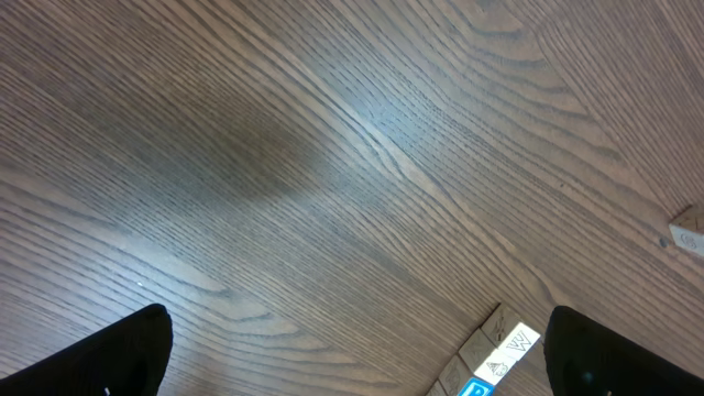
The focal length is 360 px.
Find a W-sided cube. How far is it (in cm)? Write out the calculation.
Pixel: (512, 336)
Edge pixels: (496, 347), (521, 320)
Apparent size = sqrt((521 - 496)**2 + (347 - 320)**2) = 37 px
Actual size ~ 3.1 cm
Depth = focal length * actual size / apparent size = 360 * 3.1 / 37 = 30.2 cm
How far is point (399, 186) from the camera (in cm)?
27.3
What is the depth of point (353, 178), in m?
0.263
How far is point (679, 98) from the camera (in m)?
0.302
